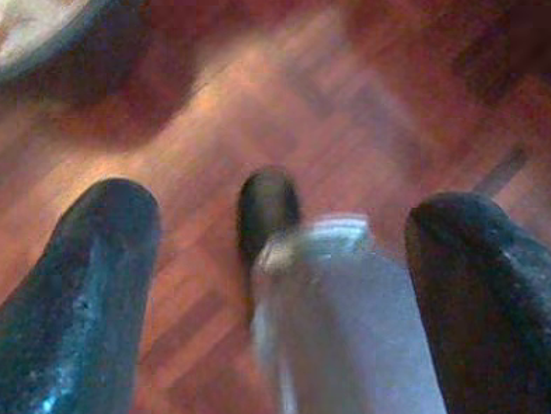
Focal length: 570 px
3D dist the spot at (90, 315) to the red-brown parquet floor at (355, 31) ... 25.1 in
how much farther the spot at (67, 156) is than the spot at (76, 320) ... 21.7 in
the spot at (442, 340) distance from viewpoint ... 3.6 in
est. distance the spot at (76, 320) to the spot at (386, 93) ... 24.9 in
